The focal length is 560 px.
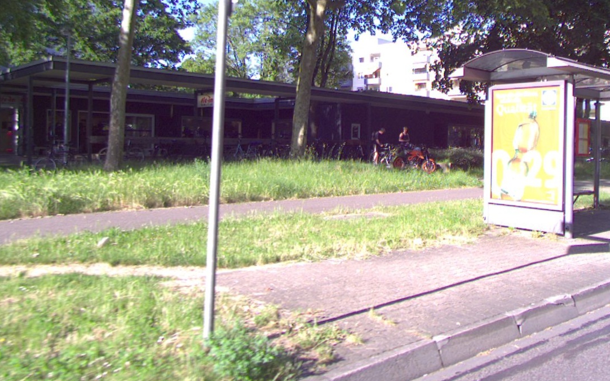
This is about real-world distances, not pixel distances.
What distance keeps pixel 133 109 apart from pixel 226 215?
90.2 feet

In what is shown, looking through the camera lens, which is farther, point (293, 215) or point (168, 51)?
point (168, 51)

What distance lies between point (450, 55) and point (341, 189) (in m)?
17.3

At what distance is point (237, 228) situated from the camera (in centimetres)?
770

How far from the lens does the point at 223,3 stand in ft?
12.7

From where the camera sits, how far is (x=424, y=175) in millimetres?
15801

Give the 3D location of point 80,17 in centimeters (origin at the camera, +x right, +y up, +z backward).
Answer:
(-1866, 1393, -4675)

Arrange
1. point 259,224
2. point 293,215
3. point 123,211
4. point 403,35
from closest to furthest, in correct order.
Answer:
point 259,224, point 293,215, point 123,211, point 403,35

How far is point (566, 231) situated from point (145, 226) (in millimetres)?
6119

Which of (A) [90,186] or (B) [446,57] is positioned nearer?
(A) [90,186]

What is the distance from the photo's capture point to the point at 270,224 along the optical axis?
806 centimetres

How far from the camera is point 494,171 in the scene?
29.5ft

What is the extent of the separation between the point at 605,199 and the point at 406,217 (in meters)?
6.54

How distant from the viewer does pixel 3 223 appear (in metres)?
8.21

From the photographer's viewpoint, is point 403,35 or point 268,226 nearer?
point 268,226

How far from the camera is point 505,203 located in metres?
8.91

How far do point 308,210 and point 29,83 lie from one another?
20.5 metres

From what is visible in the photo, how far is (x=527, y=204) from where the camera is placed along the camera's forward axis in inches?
338

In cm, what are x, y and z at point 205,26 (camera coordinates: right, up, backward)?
(-964, 1543, -5405)

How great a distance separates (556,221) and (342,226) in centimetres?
324

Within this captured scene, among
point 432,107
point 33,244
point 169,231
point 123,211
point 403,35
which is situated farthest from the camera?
point 432,107

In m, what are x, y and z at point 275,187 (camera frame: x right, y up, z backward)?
(-0.63, 0.07, -12.25)

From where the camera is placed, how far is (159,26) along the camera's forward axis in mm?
49926
